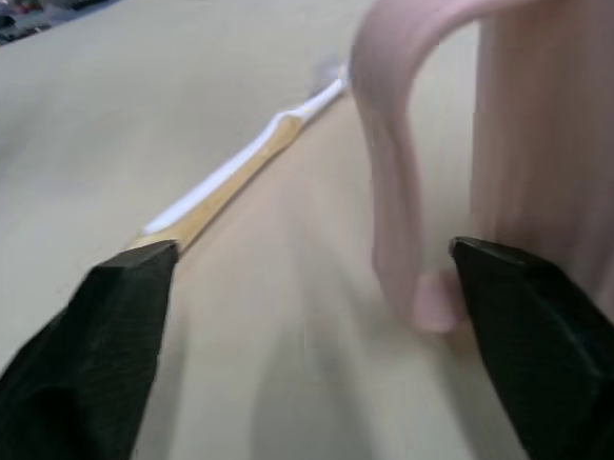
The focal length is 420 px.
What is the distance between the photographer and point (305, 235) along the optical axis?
0.536 feet

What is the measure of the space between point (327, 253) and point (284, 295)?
0.02 m

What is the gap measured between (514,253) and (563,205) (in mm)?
13

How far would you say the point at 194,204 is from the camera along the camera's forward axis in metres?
0.17

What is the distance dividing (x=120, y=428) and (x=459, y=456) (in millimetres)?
73

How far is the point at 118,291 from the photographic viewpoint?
0.07 metres

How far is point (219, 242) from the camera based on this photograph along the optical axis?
6.68 inches

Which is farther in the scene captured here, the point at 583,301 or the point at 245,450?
the point at 245,450

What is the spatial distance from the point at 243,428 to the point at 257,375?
1.6 centimetres

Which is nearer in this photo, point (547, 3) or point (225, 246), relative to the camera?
point (547, 3)

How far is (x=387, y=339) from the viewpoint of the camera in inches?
4.71

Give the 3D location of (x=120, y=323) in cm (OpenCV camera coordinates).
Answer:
(-3.1, 1.5, 6.7)

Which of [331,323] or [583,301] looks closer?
[583,301]

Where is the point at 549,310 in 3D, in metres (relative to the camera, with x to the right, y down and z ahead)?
(0.037, 0.012, 0.065)

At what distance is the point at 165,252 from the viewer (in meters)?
0.10

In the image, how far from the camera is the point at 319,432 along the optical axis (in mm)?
105

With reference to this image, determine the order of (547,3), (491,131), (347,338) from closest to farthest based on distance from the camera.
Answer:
(547,3)
(491,131)
(347,338)

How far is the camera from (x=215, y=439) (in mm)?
108

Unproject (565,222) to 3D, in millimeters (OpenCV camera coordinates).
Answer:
(47, -1, 76)

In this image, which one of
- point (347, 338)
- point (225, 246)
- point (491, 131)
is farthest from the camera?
point (225, 246)

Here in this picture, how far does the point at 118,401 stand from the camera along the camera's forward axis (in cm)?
6.6

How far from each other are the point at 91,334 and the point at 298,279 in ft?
0.30

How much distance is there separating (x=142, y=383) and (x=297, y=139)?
0.17 meters
